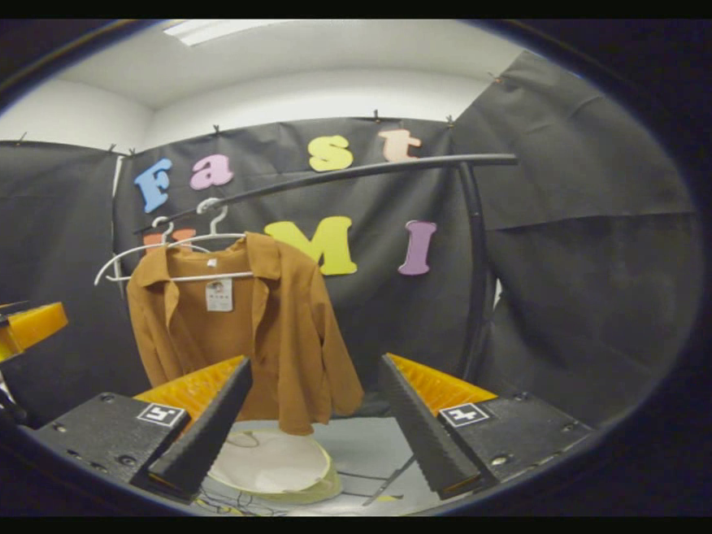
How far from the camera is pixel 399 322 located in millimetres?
1050

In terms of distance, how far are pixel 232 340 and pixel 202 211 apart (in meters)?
0.306

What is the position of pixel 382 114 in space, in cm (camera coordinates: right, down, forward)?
(17.4, -84.6, 94.6)

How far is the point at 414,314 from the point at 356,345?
0.298m

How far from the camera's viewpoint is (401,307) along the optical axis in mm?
1038

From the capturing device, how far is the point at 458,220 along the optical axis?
99.5 centimetres

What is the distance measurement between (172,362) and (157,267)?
0.696 ft

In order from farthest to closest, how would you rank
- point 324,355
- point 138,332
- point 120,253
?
point 120,253 → point 324,355 → point 138,332

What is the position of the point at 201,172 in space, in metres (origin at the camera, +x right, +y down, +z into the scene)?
(-0.647, -0.498, 0.839)

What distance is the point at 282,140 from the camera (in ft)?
2.911

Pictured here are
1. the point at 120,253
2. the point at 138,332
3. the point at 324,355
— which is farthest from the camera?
the point at 120,253

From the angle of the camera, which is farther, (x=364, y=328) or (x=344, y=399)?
(x=364, y=328)

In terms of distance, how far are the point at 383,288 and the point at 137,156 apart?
1401 millimetres

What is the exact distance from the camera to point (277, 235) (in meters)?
0.954

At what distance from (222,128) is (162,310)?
1061mm

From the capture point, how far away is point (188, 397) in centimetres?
7.4

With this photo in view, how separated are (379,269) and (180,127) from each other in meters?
1.376

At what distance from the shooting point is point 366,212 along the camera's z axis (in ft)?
3.119

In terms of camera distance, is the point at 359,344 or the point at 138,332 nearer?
the point at 138,332

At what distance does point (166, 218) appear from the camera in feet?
1.477

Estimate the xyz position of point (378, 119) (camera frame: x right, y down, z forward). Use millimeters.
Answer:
(142, -771, 910)

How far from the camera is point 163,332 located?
333 millimetres

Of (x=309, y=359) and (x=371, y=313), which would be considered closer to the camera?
(x=309, y=359)
